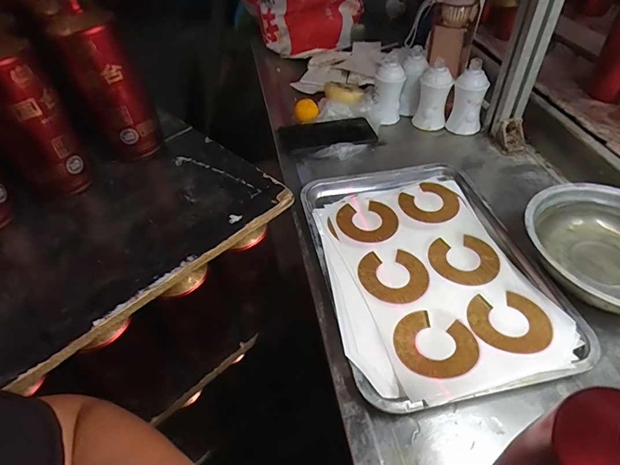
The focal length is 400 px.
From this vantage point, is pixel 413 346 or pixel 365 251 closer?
pixel 413 346

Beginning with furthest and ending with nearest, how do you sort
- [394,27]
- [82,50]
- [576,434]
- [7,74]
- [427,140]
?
1. [394,27]
2. [427,140]
3. [82,50]
4. [7,74]
5. [576,434]

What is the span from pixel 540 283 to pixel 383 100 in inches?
16.66

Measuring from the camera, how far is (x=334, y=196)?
0.59m

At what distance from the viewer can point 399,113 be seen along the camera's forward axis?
75.6 cm

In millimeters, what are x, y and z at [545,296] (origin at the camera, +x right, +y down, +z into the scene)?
(267, 73, 454)

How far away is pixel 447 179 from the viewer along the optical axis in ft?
1.99

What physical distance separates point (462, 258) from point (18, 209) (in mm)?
561

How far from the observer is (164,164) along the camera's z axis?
56.3 cm

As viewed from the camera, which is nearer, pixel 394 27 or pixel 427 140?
pixel 427 140

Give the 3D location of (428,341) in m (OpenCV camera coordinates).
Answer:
(0.126, 0.116, 0.423)

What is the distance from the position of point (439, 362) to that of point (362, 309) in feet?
0.31

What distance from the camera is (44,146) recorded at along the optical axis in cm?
46.1

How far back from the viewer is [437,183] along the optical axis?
1.987ft

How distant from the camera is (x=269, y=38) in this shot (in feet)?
3.13

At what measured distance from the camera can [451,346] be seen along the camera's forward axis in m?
0.42

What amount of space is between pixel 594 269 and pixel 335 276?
315mm

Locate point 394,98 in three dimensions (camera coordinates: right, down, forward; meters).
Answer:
(0.155, -0.245, 0.732)

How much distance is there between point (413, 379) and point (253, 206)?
254mm

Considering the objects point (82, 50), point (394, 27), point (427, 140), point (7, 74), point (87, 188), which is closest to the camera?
point (7, 74)

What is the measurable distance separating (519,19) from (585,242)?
0.34 meters

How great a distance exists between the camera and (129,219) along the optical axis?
1.582ft

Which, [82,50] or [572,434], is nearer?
[572,434]
